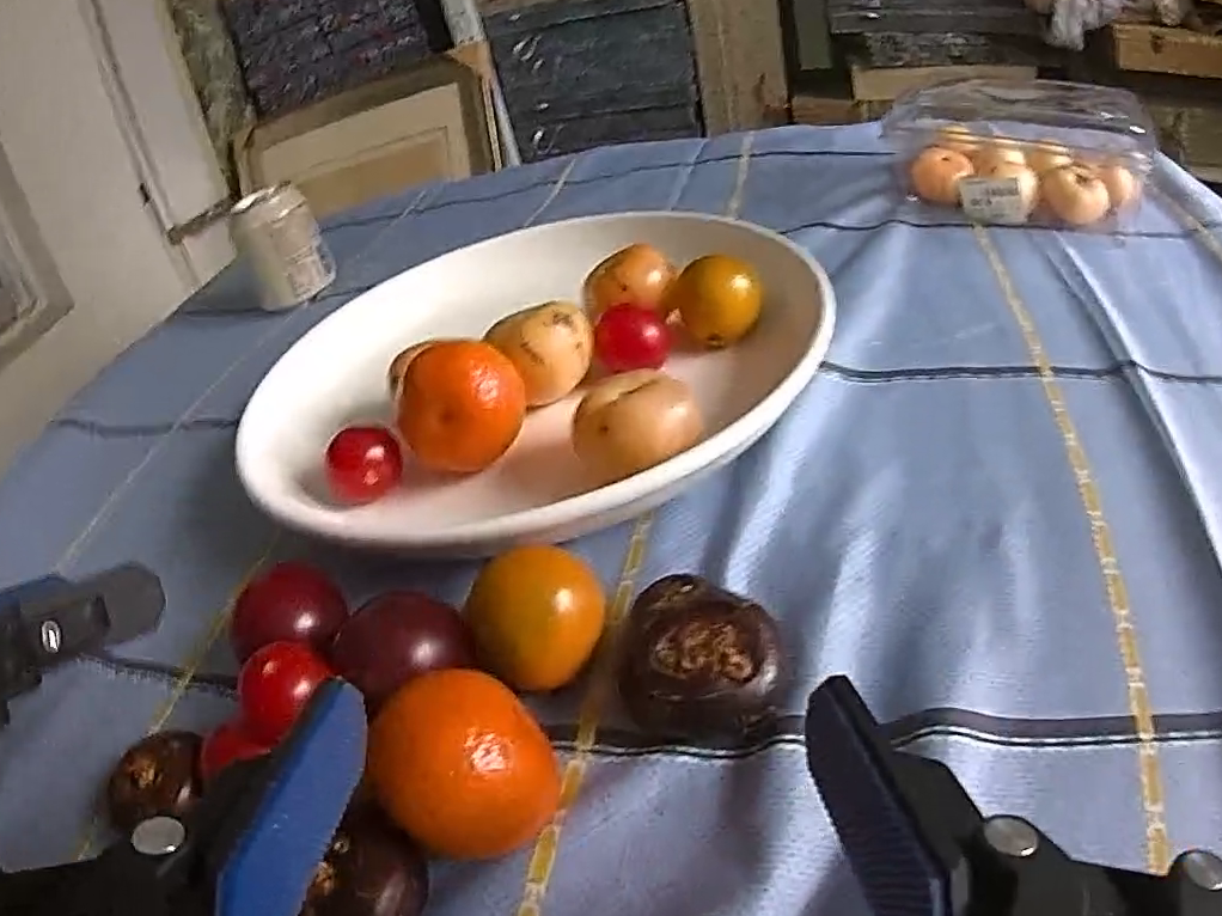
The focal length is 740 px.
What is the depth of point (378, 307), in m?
0.378
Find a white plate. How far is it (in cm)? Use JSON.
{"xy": [331, 380], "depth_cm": 34.8}
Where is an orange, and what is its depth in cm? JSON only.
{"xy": [464, 769], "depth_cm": 14.8}
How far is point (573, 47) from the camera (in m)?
1.209
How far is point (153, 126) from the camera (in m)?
1.251
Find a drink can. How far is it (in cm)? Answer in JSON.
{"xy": [272, 224], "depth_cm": 47.2}
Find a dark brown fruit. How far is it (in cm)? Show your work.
Position in the image: (703, 661)
Opposite edges: (618, 654), (784, 657)
Span in pixels = √((784 - 618)² + (657 - 654)²) = 166 px
Actual span ≈ 4.2 cm
Distance from the camera = focal length · actual span / span in pixels = 740 · 4.2 / 166 = 18.7 cm
